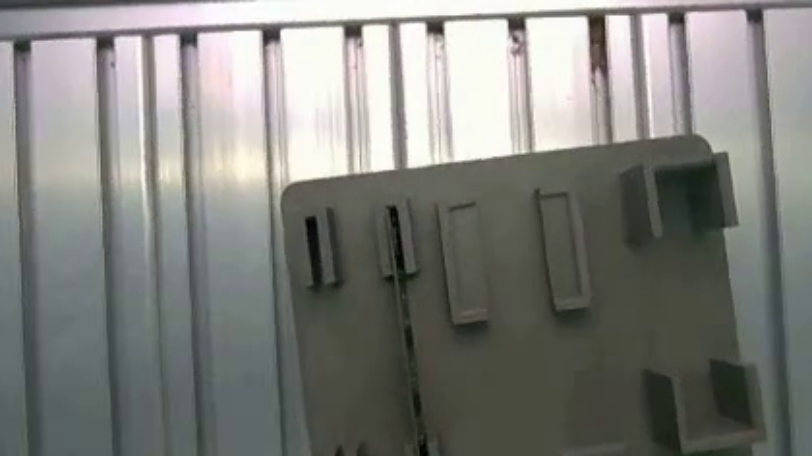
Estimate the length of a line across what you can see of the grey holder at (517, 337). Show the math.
Physical size ≈ 19.8 cm
Edge pixels: (308, 417), (745, 365)
Apparent size = √((745 - 308)² + (417 - 365)²) = 440 px
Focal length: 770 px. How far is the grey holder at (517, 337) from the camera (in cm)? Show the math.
Depth = focal length · physical size / apparent size = 770 · 19.8 / 440 = 34.6 cm
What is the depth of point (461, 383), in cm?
35.8
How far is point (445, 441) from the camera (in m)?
0.357
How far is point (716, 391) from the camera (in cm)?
35.6
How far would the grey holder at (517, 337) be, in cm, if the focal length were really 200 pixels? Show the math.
Depth = focal length · physical size / apparent size = 200 · 19.8 / 440 = 9.0 cm
